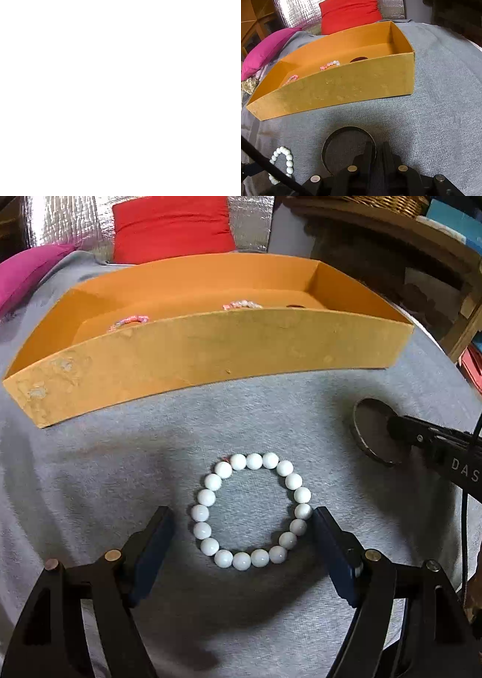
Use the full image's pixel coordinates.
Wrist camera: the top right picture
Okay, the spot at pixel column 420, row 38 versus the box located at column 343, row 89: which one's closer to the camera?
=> box located at column 343, row 89
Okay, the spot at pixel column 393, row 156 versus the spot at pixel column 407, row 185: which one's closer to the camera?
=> spot at pixel column 407, row 185
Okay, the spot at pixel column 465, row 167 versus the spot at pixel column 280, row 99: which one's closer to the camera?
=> spot at pixel column 465, row 167
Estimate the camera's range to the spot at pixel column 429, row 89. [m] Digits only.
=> 0.152
